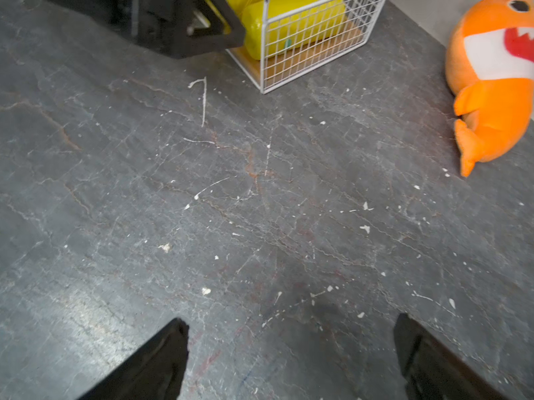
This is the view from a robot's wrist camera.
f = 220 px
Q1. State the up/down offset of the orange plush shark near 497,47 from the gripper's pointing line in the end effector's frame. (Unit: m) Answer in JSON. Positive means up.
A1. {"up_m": 0.12}

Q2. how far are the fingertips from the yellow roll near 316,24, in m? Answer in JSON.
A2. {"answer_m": 0.30}

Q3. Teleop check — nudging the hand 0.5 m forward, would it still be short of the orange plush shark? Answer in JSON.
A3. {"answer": false}

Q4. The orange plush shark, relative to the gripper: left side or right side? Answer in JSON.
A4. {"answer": "right"}

